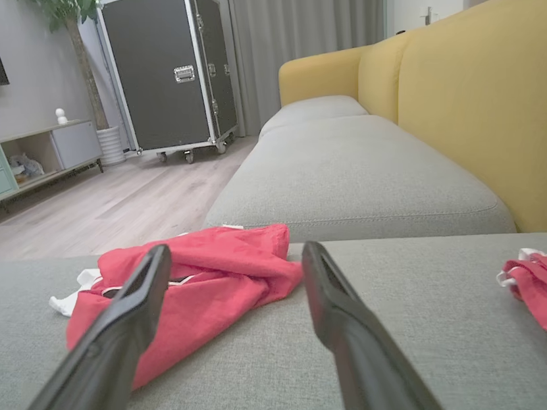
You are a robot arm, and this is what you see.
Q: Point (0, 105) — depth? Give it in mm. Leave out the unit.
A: 2234
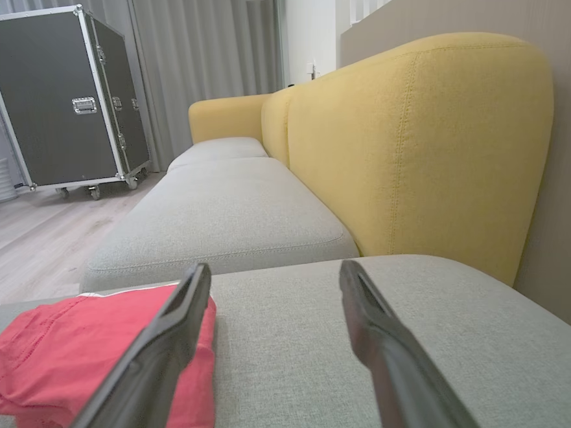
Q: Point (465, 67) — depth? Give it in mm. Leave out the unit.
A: 525
